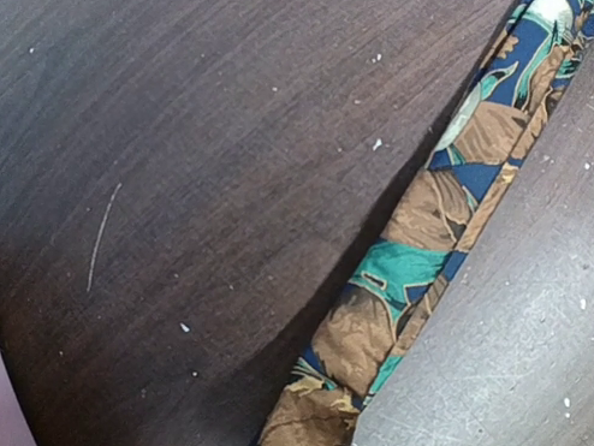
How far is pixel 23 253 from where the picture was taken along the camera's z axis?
185 millimetres

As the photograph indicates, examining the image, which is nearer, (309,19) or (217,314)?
(217,314)

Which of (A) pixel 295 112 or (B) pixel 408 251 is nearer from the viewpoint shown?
(B) pixel 408 251

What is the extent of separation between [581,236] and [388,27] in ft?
0.482

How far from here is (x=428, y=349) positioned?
16.8 centimetres

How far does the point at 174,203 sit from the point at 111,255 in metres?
0.041

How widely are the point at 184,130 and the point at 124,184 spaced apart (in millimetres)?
40

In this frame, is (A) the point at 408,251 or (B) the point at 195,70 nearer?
(A) the point at 408,251

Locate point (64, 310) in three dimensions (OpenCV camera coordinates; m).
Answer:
(-0.118, 0.043, 0.179)

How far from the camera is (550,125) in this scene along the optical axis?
18.2cm

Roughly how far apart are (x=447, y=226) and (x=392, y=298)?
0.133 feet

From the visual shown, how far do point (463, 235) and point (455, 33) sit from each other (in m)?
0.111

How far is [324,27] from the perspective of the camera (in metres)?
0.196

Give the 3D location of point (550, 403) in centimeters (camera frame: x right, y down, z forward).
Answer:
(12.7, 8.7, 16.0)

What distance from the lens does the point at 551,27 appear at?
0.590 feet

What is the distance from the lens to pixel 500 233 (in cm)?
17.5

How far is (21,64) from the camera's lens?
0.673 ft

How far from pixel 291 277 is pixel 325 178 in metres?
0.047

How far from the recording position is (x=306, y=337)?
17.2 centimetres

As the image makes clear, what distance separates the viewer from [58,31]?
0.207 metres

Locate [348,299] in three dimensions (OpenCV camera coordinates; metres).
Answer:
(0.021, 0.032, 0.166)
